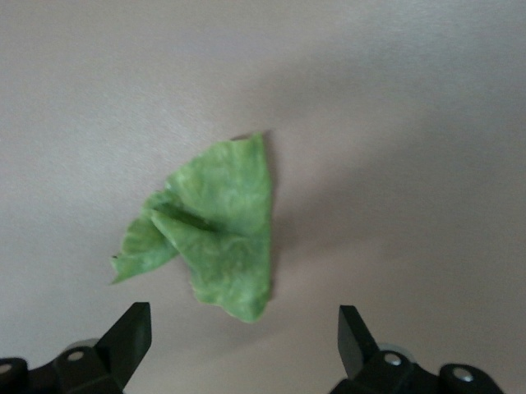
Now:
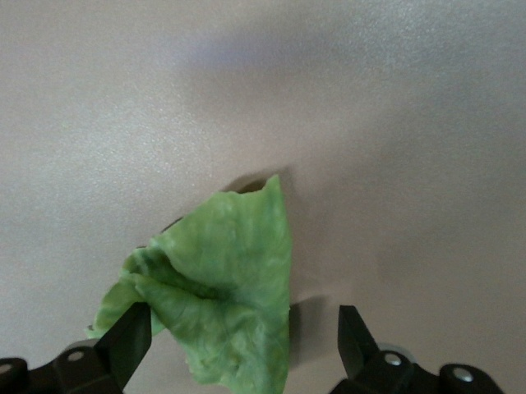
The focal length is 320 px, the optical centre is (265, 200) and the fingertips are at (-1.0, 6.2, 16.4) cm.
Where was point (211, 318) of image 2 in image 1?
[210, 243]
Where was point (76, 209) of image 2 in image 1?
[109, 161]
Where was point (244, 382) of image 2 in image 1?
[235, 297]
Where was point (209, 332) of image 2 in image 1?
[208, 254]
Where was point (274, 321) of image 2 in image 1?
[258, 246]
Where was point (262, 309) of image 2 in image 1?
[248, 236]
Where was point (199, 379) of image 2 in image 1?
[200, 297]
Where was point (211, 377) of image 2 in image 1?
[209, 296]
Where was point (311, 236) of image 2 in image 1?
[287, 188]
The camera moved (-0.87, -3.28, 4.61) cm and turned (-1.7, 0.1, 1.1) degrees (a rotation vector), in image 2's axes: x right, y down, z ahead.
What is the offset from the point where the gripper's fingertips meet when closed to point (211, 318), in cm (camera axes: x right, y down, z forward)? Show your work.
Match in image 1: (210, 243)
Lens distortion: small
With the camera's turn undone = (210, 243) rotated by (1.7, -0.1, -1.1) degrees = (210, 234)
Shift in y = 234 - 318 = -84 px
Pixels from centre = 234 - 200 = 34 px
Depth = (focal length * move down - pixels from centre * move ahead) / shift = (320 * (-3.28) - 34 * 4.61) / (-84) = (-1049.6 - 156.74) / (-84) = -1206.34 / (-84) = 14.4 cm
Right of the camera = (x - centre x) * depth / focal length = (211 - 265) * 14.4 / 320 = -2.4 cm
Down from the camera = (y - centre y) * depth / focal length = (318 - 200) * 14.4 / 320 = 5.3 cm
Offset = (right, down, depth) - fingertips = (-2.4, 5.3, 14.4) - (-1.0, 6.2, 16.4) = (-1.4, -0.9, -2.0) cm
Is that point where the fingertips would close? maybe
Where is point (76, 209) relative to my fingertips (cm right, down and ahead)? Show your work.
Match in image 1: (109, 161)
Lens distortion: small
With the camera's turn undone = (109, 161) rotated by (1.7, -0.1, -1.1) degrees = (107, 154)
Shift in y = 154 - 209 = -55 px
Pixels from centre = 154 - 200 = -46 px
Depth = (focal length * move down - pixels from centre * move ahead) / shift = (320 * (-3.28) - (-46) * 4.61) / (-55) = (-1049.6 - (-212.06)) / (-55) = -837.54 / (-55) = 15.2 cm
Right of the camera = (x - centre x) * depth / focal length = (76 - 265) * 15.2 / 320 = -9.0 cm
Down from the camera = (y - centre y) * depth / focal length = (209 - 200) * 15.2 / 320 = 0.4 cm
Offset = (right, down, depth) - fingertips = (-9.0, 0.4, 15.2) - (-1.0, 6.2, 16.4) = (-8.0, -5.8, -1.2) cm
Is that point where the fingertips would close? no
